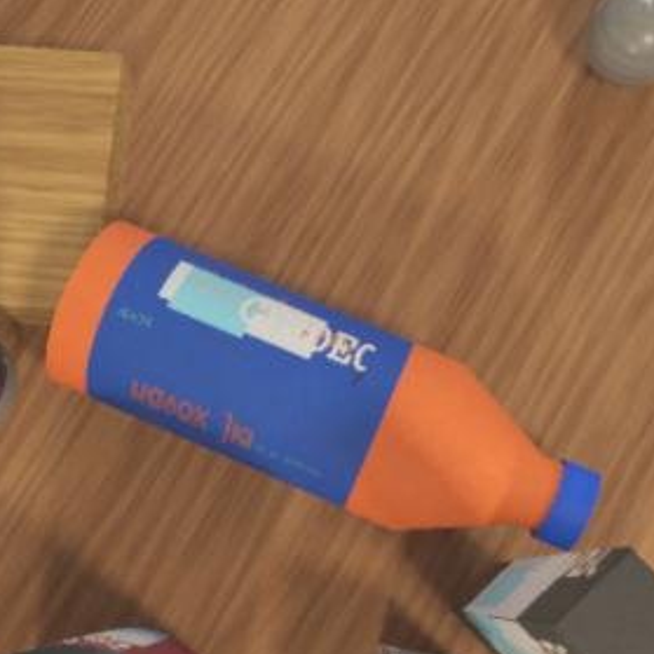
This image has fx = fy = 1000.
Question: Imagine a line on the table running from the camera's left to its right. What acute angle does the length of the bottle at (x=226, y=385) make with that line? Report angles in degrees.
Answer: About 23°

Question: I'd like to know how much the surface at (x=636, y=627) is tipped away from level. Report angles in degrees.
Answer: About 0°

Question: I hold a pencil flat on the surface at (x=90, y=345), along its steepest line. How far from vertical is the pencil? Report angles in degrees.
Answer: About 55°

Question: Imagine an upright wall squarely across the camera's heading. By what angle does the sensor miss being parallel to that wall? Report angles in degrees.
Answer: About 75°

